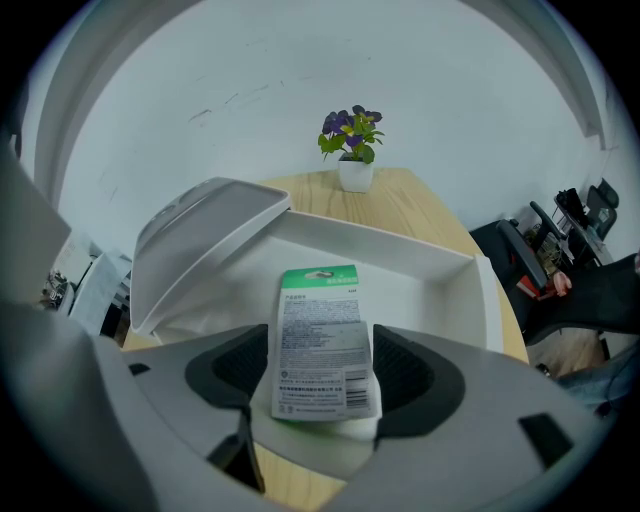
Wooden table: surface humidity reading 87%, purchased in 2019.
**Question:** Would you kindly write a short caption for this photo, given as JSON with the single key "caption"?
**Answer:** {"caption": "A gripper holds a green and white package over an open white box on a wooden table."}

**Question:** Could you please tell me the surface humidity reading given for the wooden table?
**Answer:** 87%

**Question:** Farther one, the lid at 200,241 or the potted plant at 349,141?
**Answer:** I'd go with the potted plant.

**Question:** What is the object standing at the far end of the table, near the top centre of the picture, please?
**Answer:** A potted plant with purple flowers

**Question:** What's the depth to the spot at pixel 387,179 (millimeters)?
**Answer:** 329 mm or so.

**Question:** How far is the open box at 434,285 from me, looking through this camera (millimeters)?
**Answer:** Depth: 140 mm.

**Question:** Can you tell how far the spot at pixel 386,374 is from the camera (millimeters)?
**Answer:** Roughly 65 mm.

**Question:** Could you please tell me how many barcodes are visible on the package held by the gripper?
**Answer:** One barcode

